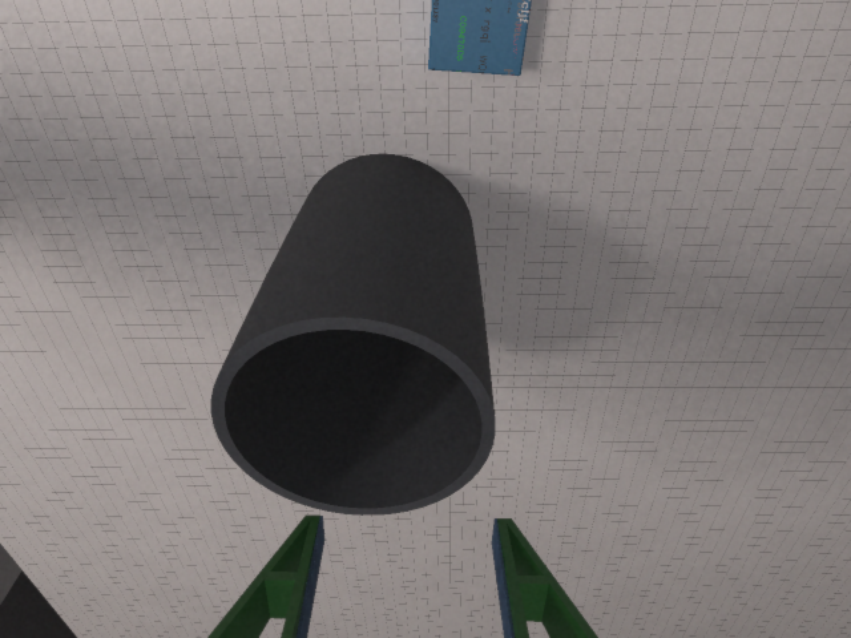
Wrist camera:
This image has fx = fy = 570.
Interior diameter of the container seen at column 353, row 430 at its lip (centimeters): 8.6
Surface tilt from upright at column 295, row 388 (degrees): 1
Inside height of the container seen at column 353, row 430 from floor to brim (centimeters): 13.2
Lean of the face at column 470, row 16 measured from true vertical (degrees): 90
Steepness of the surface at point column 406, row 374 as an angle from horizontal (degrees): 89
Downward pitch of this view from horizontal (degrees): 53
